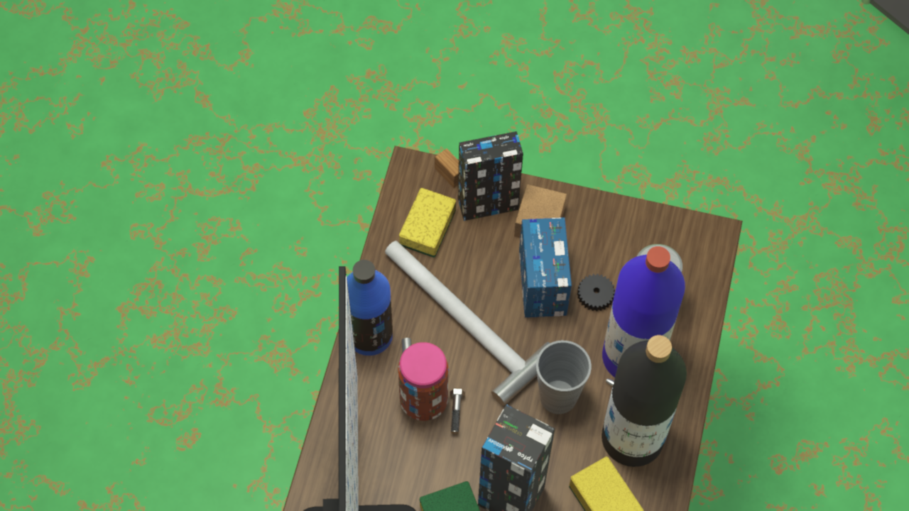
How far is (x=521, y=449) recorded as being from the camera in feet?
6.69

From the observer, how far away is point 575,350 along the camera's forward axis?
7.348ft

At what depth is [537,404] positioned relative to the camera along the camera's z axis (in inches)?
90.95

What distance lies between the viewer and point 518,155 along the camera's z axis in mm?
2306

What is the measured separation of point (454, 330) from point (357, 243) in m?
0.85

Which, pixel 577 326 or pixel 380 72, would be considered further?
pixel 380 72

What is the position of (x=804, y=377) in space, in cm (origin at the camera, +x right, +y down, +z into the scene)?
(65.5, 22.8, 306.1)

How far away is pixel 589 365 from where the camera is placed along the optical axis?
7.275ft

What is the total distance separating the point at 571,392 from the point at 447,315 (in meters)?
0.25

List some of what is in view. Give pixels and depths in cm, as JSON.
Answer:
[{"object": "sponge", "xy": [427, 222], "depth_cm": 240.4}, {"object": "bottle", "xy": [370, 309], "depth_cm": 221.1}]

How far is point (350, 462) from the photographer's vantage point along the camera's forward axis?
75.89 inches

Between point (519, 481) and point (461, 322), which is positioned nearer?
point (519, 481)

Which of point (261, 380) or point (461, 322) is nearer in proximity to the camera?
point (461, 322)

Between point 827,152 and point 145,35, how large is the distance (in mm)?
1420

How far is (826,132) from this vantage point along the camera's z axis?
3.31 meters

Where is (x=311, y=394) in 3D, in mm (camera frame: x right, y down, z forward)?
(-266, 259, 3036)

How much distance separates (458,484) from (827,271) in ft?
3.98

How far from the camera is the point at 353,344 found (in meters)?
2.09
